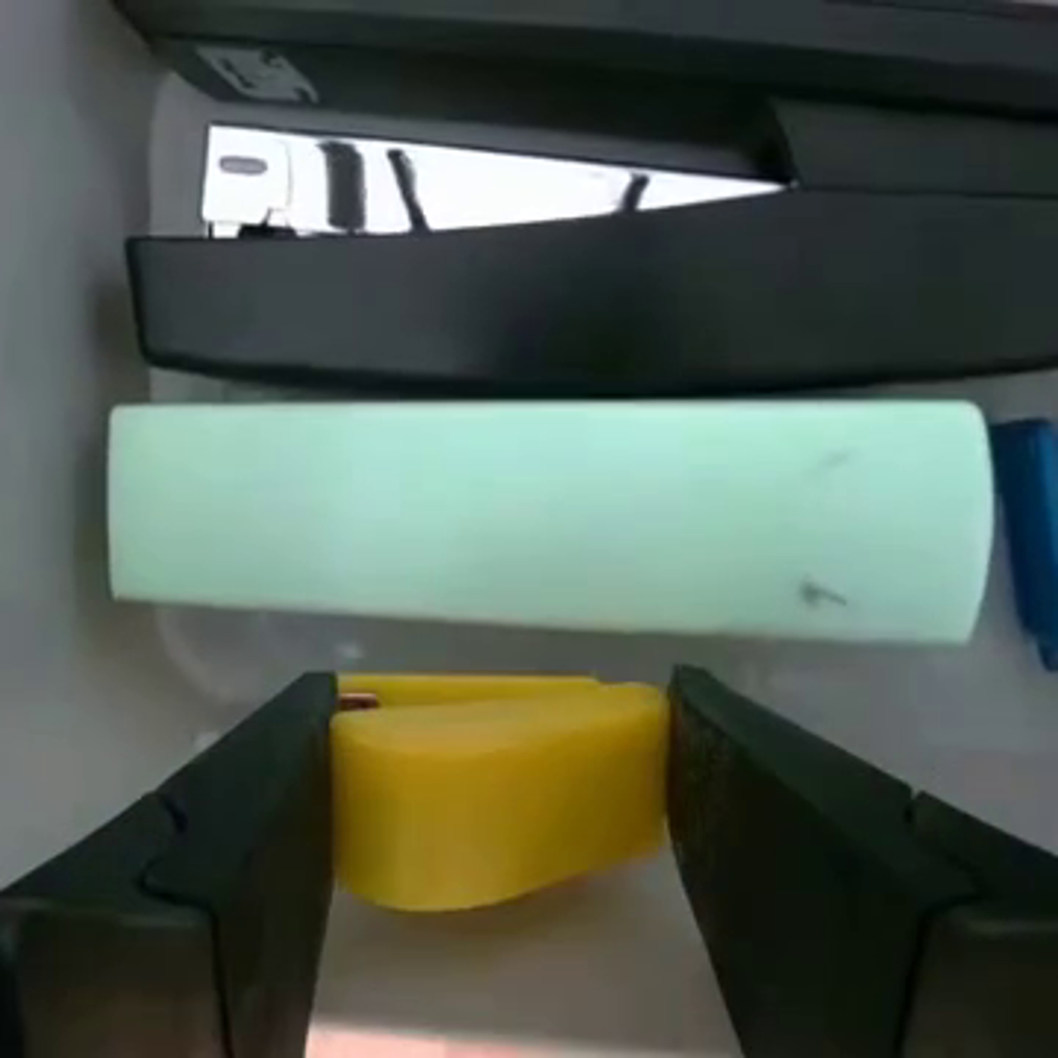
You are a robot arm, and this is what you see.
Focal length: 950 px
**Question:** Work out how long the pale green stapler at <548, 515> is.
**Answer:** approx. 11.2 cm

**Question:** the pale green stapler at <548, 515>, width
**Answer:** approx. 2.7 cm

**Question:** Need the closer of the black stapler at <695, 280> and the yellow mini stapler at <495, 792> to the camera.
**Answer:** the yellow mini stapler

